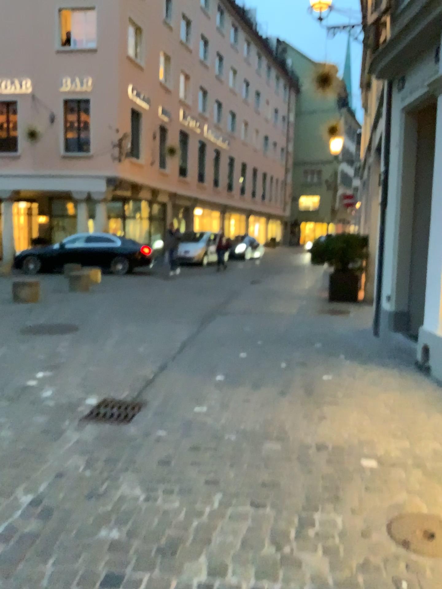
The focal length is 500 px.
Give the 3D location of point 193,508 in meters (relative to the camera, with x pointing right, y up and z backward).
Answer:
(-0.13, -1.06, -2.37)

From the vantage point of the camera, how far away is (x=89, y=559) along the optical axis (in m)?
1.97

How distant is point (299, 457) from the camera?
115 inches

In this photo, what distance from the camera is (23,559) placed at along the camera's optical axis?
1.99 meters

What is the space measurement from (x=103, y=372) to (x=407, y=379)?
2.83 m

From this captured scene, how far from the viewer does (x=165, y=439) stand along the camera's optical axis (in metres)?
3.22

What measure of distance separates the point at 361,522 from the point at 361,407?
1.62m

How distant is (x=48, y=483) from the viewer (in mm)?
2621

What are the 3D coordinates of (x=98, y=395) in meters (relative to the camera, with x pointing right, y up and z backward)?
(-1.00, -0.89, -4.08)

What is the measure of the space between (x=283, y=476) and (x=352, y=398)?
1514mm

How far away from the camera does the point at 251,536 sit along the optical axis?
84.0 inches

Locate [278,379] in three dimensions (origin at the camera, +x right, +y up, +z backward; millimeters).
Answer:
(538, -843, -4555)

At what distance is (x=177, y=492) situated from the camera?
2539 mm

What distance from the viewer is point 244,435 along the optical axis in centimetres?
328

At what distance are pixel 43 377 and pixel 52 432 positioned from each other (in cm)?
128

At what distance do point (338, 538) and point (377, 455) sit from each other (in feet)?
3.09

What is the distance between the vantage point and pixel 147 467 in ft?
9.27
